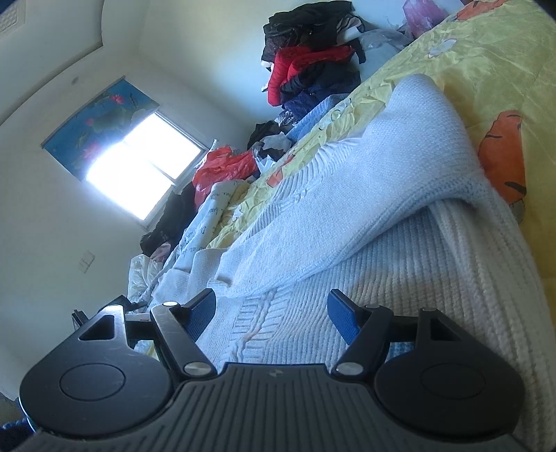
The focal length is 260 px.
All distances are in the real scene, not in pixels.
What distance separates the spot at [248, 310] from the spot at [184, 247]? roughly 21.5 in
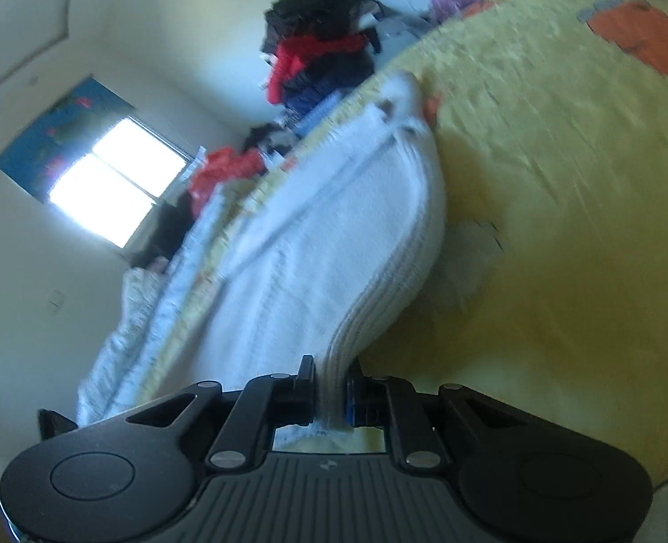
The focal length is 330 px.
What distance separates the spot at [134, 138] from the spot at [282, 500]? roughly 122.6 in
